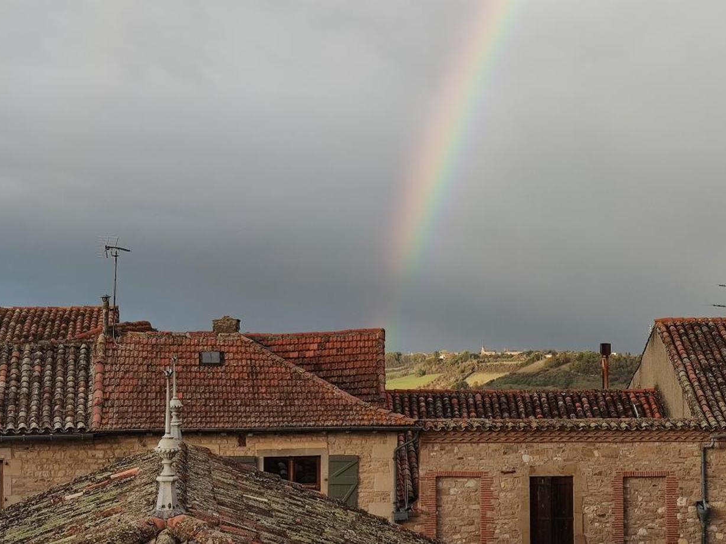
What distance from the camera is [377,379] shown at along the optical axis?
77.0 feet

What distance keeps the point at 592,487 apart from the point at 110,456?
933 centimetres

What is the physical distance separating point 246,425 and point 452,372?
129 ft

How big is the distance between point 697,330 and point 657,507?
16.1ft

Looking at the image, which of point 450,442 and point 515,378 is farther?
point 515,378

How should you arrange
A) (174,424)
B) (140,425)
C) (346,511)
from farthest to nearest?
(140,425), (346,511), (174,424)

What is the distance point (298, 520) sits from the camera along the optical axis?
10.2m

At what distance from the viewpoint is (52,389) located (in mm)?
22327

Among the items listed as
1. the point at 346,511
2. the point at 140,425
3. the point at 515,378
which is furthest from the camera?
the point at 515,378

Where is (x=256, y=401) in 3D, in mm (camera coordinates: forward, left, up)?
(22303, 2048, -2499)

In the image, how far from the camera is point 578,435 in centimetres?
2258

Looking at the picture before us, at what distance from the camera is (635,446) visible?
22.7 meters

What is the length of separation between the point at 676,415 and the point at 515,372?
31314 mm

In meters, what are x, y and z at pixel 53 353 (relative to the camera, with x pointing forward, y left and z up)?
(23.48, 6.23, -1.66)

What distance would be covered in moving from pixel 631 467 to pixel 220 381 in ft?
27.4

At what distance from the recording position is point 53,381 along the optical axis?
2261 cm

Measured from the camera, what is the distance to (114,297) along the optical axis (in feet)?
103

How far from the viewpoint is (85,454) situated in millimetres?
21440

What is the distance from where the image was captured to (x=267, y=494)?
454 inches

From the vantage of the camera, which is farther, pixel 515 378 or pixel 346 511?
pixel 515 378

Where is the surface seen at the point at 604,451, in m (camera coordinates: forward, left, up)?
(22.62, -4.80, -3.58)

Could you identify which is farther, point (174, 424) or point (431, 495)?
point (431, 495)

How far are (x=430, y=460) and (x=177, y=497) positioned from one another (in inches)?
581
